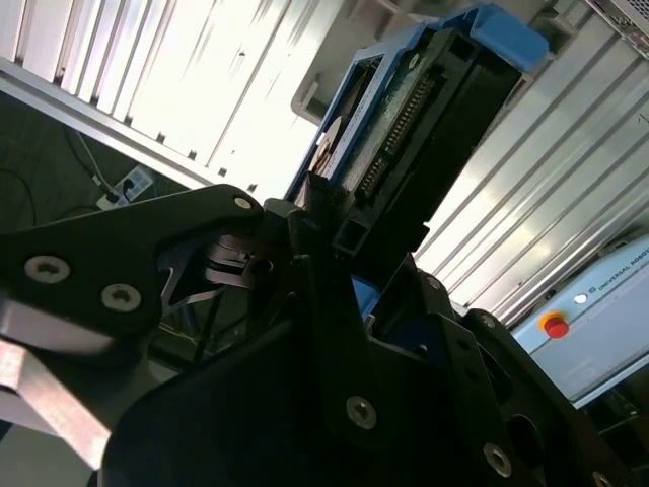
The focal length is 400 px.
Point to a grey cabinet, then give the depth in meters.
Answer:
(598, 340), 0.590 meters

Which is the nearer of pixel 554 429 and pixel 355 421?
pixel 355 421

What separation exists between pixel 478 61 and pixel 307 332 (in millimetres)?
84

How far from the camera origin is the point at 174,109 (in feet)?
1.487

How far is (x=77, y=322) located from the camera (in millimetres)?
63

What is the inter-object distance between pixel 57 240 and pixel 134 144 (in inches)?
17.96

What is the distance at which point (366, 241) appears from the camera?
0.123 metres

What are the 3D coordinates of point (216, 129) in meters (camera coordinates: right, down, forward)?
(-0.124, -0.129, 0.466)

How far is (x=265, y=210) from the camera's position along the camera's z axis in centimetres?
12.0

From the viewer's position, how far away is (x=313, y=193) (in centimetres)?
14.4

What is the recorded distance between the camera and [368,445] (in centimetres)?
6.2

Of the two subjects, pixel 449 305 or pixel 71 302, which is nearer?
pixel 71 302

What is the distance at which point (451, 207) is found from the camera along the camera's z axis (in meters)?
0.515

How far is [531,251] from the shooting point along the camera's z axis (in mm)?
550

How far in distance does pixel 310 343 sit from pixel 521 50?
90 millimetres

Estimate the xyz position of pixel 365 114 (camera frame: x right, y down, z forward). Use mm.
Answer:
(16, -48, 151)

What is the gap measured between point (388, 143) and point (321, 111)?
32.7cm

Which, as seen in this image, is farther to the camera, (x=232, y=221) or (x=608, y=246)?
(x=608, y=246)
